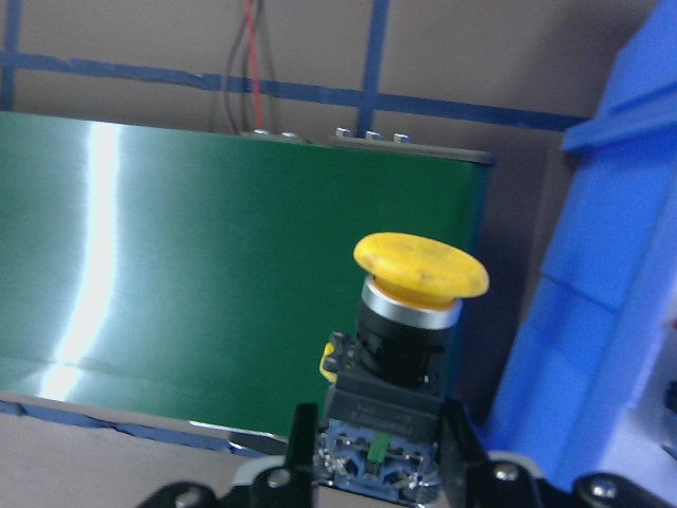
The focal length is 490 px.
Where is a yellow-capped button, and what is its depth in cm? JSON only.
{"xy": [421, 272], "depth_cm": 14.2}
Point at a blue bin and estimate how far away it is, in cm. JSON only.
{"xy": [590, 338], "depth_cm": 22.3}
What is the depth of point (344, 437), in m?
0.148
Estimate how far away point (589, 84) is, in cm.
28.4
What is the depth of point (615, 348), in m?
0.196
